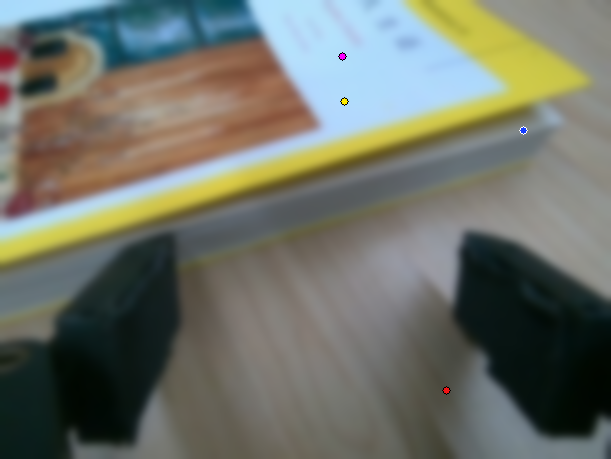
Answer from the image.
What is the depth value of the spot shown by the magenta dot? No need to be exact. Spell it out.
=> twelve centimetres
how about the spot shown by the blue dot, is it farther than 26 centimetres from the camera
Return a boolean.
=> false
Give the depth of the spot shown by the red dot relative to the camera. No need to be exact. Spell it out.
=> ten centimetres
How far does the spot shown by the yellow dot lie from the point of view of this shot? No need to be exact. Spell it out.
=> eleven centimetres
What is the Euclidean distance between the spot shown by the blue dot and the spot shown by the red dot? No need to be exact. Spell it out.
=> seven centimetres
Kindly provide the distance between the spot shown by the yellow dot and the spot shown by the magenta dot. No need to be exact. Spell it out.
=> two centimetres
